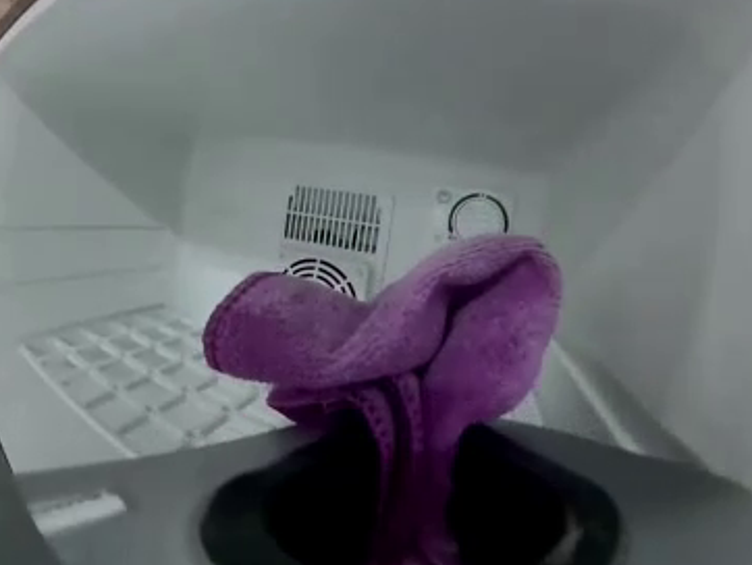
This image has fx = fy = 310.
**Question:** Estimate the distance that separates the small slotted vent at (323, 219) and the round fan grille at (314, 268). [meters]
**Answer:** Close to 0.040 m.

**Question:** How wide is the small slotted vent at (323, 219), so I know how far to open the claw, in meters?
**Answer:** About 0.043 m.

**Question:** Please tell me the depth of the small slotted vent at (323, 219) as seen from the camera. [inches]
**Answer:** Looks like 9.3 in.

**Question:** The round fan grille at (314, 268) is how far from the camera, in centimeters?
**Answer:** Roughly 24.3 cm from the viewpoint.

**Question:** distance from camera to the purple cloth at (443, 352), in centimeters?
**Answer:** 9.0 cm, roughly.

